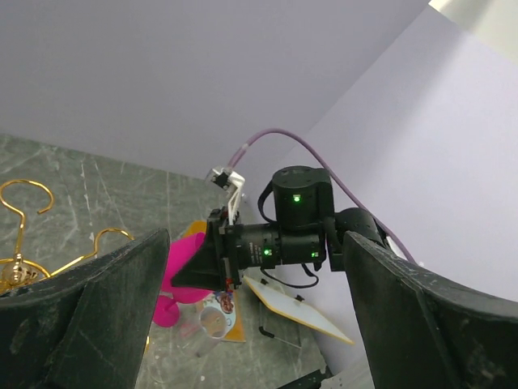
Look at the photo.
Q: is the pink cup left of the jaws
(yes/no)
A: yes
Q: fingertips to the pink cup, forward component along the gripper's pointing direction only? Roughly is fine.
A: 0.15 m
